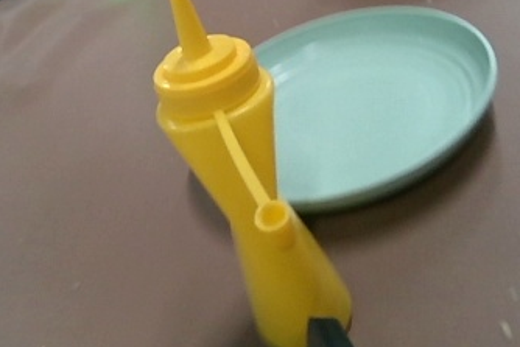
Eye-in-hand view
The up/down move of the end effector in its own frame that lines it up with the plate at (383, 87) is 4.7 centimeters up.
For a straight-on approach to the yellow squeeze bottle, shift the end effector 2.3 centimeters to the right and 6.4 centimeters up.
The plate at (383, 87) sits 29.2 centimeters from the gripper's fingertips.
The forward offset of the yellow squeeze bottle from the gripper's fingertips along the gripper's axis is 4.9 centimeters.
